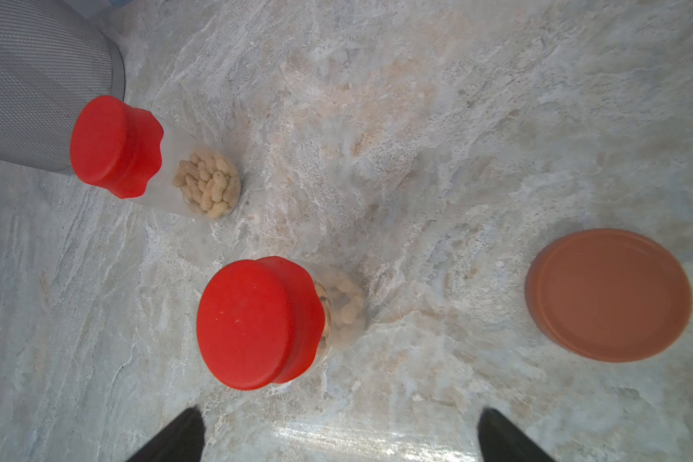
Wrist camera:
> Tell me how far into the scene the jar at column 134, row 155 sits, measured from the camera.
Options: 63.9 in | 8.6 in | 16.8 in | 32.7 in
8.6 in
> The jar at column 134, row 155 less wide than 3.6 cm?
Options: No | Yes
No
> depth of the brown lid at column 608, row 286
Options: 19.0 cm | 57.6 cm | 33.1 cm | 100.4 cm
19.0 cm
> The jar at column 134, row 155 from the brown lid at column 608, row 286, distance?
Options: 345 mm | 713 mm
345 mm
